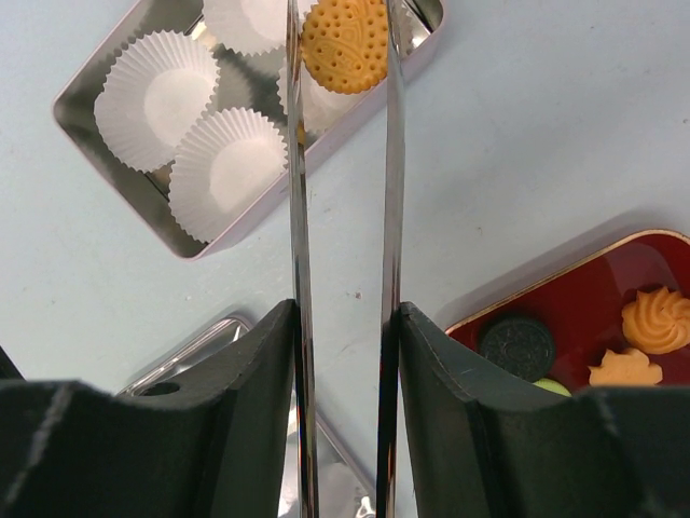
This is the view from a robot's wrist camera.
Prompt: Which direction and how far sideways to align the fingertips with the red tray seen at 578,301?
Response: Right by 14.2 cm

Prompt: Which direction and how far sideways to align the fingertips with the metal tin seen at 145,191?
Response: Left by 11.8 cm

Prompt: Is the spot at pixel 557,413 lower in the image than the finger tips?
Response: Yes

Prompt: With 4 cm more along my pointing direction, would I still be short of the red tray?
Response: Yes

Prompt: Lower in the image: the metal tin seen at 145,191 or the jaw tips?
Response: The jaw tips

